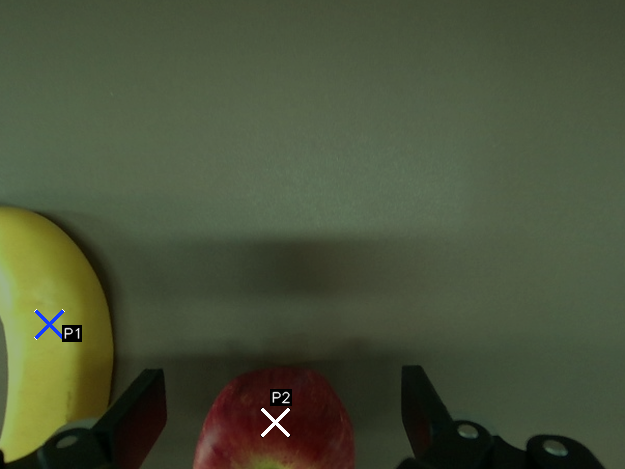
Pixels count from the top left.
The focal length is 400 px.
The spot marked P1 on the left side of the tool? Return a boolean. true
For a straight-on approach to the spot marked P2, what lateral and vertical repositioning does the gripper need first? left 0.003 m, down 0.009 m
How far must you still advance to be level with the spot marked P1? 0.007 m
